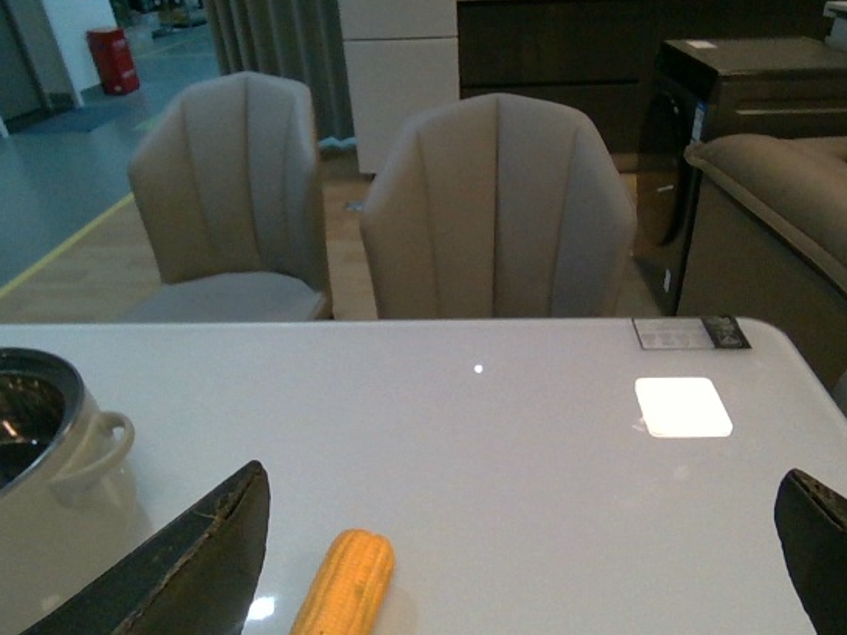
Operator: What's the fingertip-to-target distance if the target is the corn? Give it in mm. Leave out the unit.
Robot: 350
